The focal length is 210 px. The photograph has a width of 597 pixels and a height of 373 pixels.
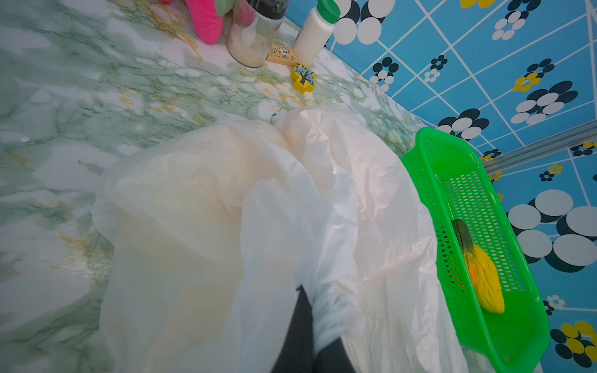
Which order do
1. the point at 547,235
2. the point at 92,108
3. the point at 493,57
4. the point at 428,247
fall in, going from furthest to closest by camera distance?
1. the point at 547,235
2. the point at 493,57
3. the point at 92,108
4. the point at 428,247

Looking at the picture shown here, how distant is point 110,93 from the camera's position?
0.226 meters

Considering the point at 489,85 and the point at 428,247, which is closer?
the point at 428,247

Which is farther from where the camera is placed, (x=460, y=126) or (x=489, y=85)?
(x=460, y=126)

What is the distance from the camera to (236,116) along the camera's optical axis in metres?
0.301

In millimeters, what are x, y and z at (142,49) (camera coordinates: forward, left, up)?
(261, 209, 148)

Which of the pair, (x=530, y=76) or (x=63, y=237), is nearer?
(x=63, y=237)

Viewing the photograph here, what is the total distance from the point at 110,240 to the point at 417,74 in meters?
0.680

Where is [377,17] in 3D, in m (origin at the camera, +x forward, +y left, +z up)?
(0.474, -0.157, 0.334)

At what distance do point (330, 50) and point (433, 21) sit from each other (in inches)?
9.25

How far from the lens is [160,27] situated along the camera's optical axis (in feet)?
0.935

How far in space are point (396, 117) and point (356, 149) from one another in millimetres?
457

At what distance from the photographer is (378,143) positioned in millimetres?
194

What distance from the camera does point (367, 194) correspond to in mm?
170

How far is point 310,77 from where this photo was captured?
0.401 metres

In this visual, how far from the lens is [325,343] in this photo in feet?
0.207

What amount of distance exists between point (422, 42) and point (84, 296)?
685 mm

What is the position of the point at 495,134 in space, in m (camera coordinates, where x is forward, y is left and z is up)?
(0.694, -0.621, 0.125)

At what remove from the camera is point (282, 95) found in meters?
0.366

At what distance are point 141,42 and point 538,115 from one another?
3.160 ft

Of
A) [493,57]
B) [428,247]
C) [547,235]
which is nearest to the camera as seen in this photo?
[428,247]

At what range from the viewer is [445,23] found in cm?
46.6

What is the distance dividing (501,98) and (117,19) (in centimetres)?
85.3
